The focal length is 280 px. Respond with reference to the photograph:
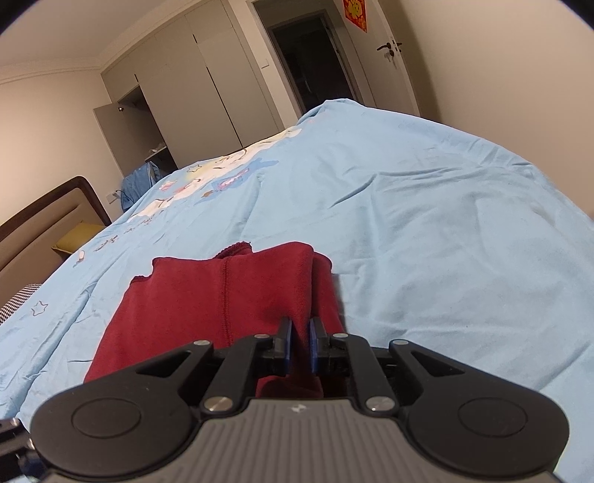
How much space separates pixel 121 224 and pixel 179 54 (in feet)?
7.23

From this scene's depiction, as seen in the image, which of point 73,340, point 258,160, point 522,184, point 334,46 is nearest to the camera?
point 522,184

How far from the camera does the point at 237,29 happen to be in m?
2.01

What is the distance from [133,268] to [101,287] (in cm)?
11.1

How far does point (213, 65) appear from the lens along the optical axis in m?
2.21

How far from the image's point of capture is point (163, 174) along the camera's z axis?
265.8cm

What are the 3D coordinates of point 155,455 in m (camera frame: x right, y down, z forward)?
(-0.029, 0.039, 0.038)

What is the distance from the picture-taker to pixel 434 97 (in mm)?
1884

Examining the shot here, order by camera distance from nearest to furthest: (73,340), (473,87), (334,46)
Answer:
(73,340) < (473,87) < (334,46)

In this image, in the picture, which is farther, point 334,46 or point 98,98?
point 334,46

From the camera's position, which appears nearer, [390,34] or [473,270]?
[473,270]

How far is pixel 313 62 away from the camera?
3.37 metres

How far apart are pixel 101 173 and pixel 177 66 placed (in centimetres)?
137.8

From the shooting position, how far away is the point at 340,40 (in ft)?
9.70

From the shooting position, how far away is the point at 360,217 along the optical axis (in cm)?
31.8

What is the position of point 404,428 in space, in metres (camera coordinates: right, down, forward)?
(0.023, 0.038, 0.049)

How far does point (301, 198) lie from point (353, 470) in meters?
0.43

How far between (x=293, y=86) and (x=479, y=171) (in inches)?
118.45

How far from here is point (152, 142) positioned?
297.2 cm

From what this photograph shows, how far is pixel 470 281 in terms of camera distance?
170 mm

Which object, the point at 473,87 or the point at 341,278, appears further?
the point at 473,87

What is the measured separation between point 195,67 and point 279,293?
9.976ft

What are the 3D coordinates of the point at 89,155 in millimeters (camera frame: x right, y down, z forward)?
(-2139, -1023, 2035)
